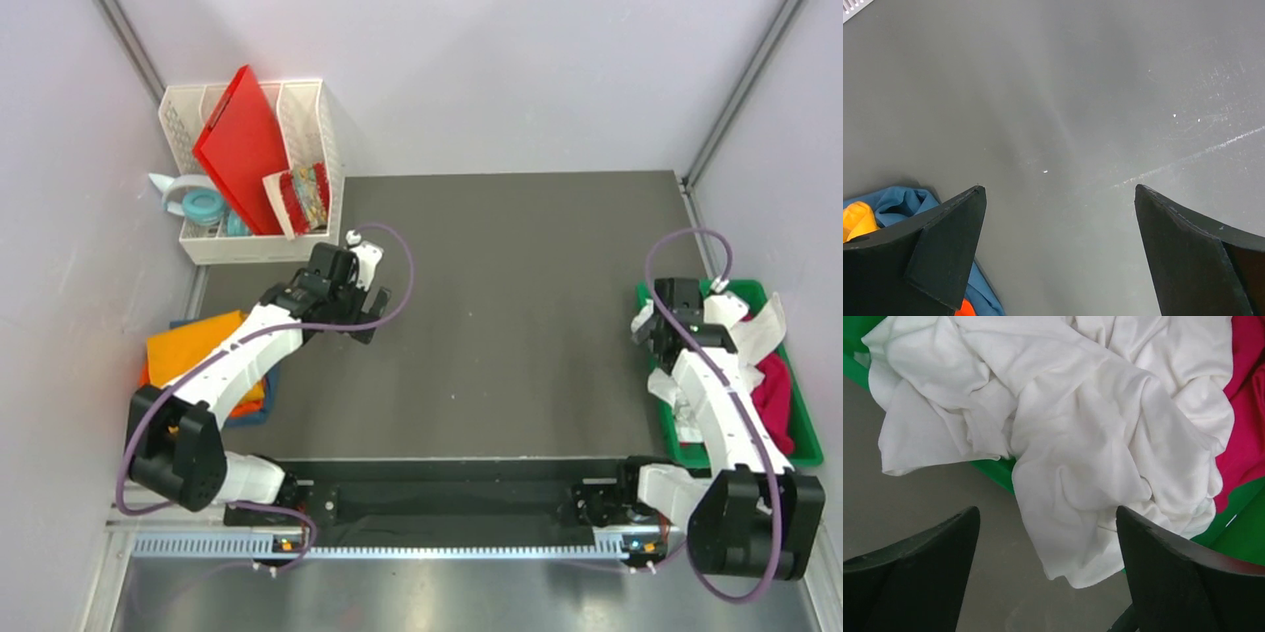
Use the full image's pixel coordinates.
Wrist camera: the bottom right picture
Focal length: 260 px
The horizontal offset in the image from the tool tip to the green tray seen at x=991, y=471 is 4cm left.
The off-center distance of the crumpled white t-shirt seen at x=1094, y=434 from the gripper centerline is 3cm right.
Horizontally, the magenta t-shirt seen at x=1245, y=415 is offset from the gripper to the right.
Ignoring sideways offset, the crumpled white t-shirt seen at x=1094, y=434 is ahead of the fingertips along the tool axis by 4cm.
The remaining forward travel before the fingers are even with the green tray seen at x=991, y=471 is 3cm.
